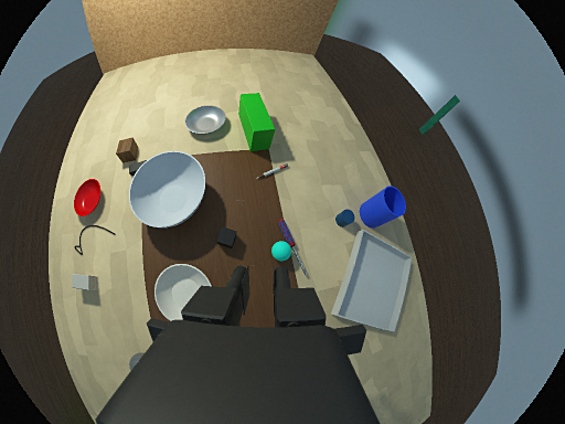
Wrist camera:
horizontal and vertical end effector correction for the cylinder at (344, 218) = right: 0.183 m, up: 0.014 m
nearest to tool tip (the bowl at (167, 189) vs the cube at (226, 237)) = the cube
fingers-to-bowl at (178, 288) vertical offset, gripper frame = down: 0.124 m
fingertips → the ball at (281, 251) = 0.253 m
